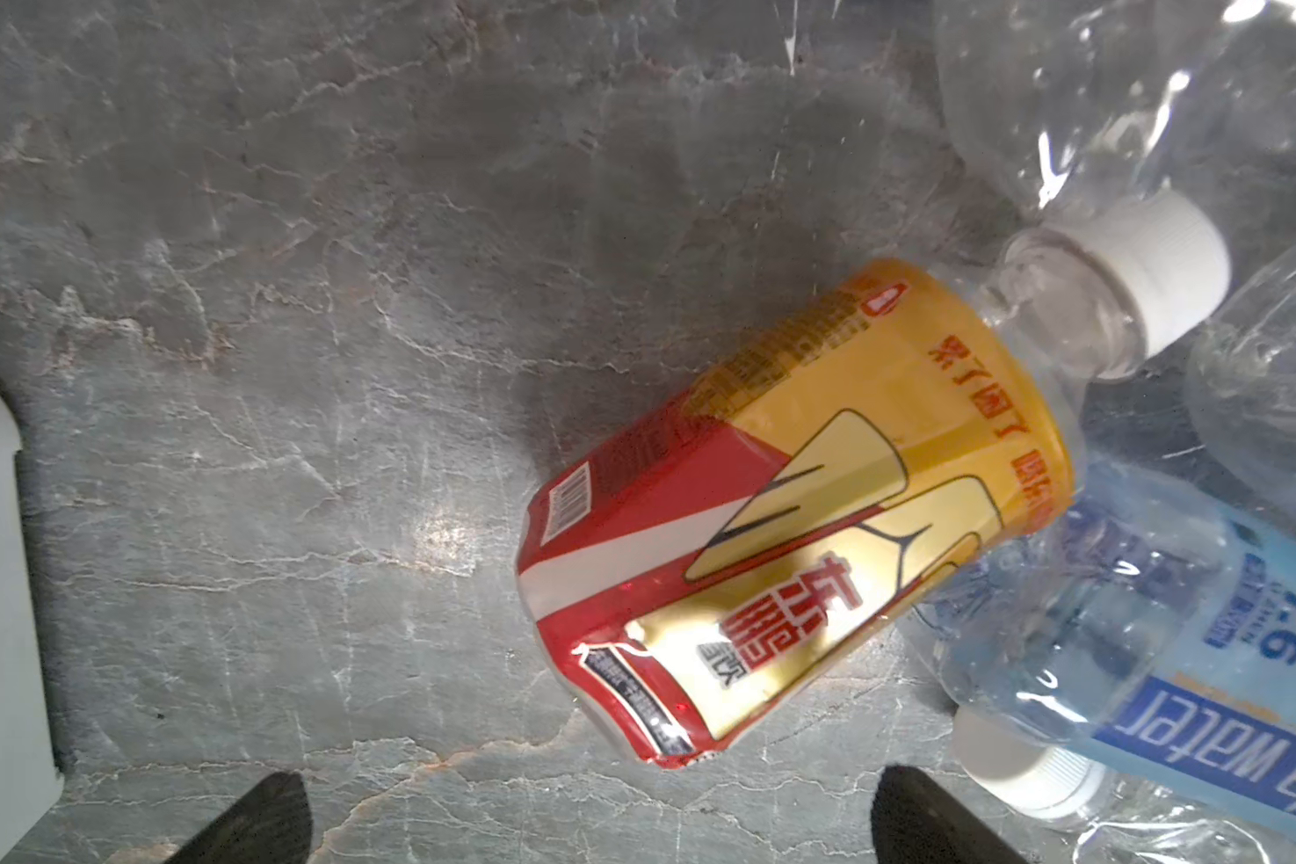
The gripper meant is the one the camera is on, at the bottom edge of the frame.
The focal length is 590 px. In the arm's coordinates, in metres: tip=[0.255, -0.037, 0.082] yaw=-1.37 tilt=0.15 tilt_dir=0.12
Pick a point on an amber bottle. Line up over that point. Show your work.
Amber bottle: pixel (803, 519)
Spot straight below the gripper: (588, 720)
Error right in the image ≈ 0.037 m
Error up in the image ≈ 0.038 m
Image right, in the arm's axes = (cos(yaw), sin(yaw)) = (cos(-1.37), sin(-1.37)) = (0.199, -0.980)
Image up, in the arm's axes = (-sin(yaw), cos(yaw)) = (0.980, 0.199)
Move = error right × image right + error up × image up = 0.037 × (0.199, -0.980) + 0.038 × (0.980, 0.199) = (0.045, -0.029) m
Target = tip + move = (0.255, -0.037) + (0.045, -0.029) = (0.300, -0.066) m
Length of the move = √(0.045² + (-0.029)²) = 0.054 m
Lined up before moving (within 0.02 m)? 0.054 ≥ 0.02, so no
